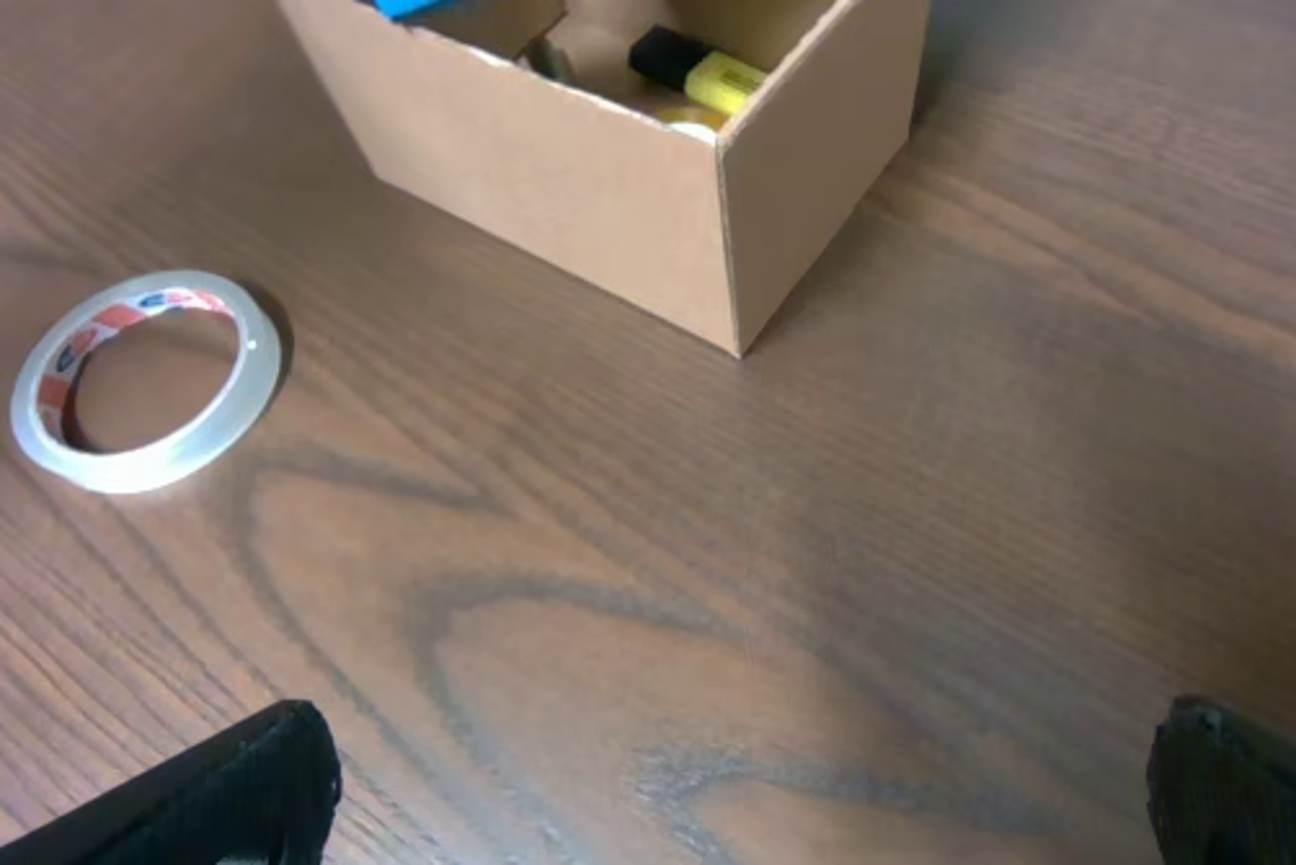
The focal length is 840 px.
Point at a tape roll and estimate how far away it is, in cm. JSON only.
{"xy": [127, 473], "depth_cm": 29.8}
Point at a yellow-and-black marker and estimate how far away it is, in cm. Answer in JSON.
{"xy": [672, 60], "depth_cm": 37.5}
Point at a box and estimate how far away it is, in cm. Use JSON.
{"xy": [688, 220], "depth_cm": 25.7}
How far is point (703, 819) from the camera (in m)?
0.238
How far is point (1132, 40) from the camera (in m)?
0.380
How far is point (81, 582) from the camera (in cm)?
28.5
